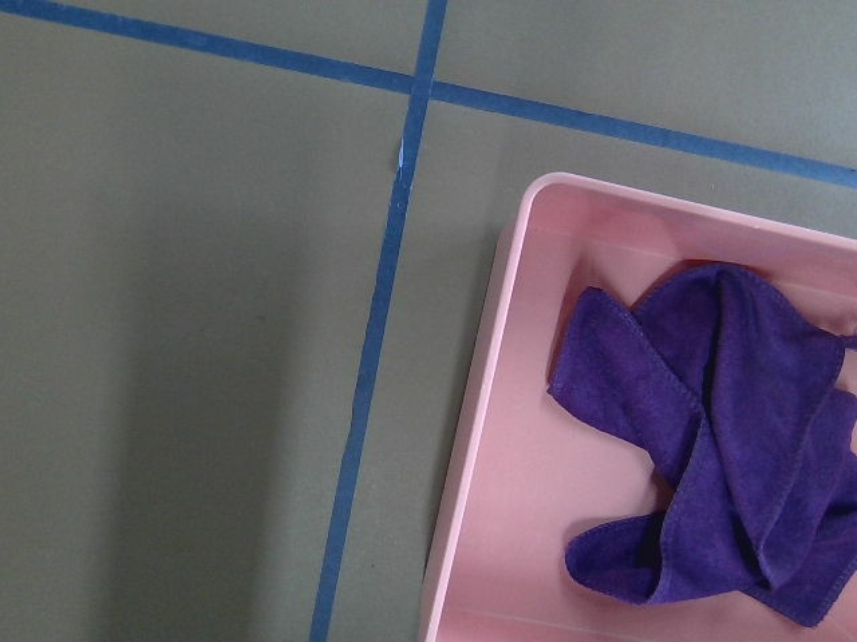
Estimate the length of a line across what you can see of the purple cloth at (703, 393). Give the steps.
Real size: about 18.4 cm
Edge pixels: (703, 268), (703, 597)
Apparent size = 597 - 268 = 329 px
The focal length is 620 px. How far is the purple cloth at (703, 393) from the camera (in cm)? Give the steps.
Depth = focal length * real size / apparent size = 620 * 18.4 / 329 = 34.7 cm
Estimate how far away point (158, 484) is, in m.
0.342
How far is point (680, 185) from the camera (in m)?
0.347
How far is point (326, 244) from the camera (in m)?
0.338
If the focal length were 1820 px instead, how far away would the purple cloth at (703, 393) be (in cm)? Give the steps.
Depth = focal length * real size / apparent size = 1820 * 18.4 / 329 = 101.8 cm
